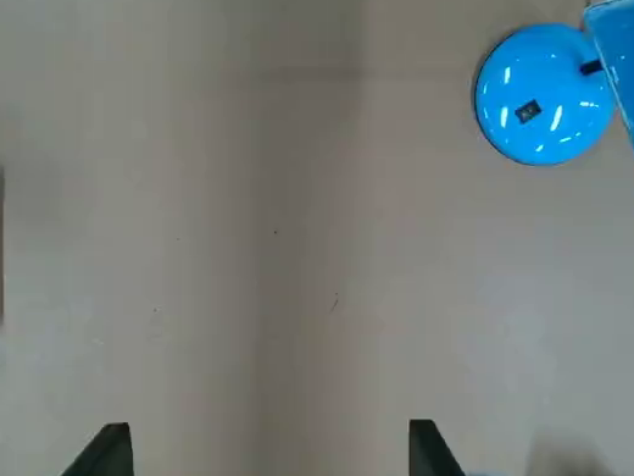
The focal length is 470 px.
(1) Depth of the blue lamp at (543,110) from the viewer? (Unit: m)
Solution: 0.478 meters
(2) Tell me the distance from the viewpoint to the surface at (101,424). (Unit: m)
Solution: 0.504 meters
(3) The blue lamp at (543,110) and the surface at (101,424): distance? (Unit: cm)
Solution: 57.0 centimeters
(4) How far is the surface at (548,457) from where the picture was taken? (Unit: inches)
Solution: 20.6 inches
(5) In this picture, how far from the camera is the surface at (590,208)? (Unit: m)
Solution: 0.508 meters
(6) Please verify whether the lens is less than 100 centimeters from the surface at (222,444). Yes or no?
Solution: yes
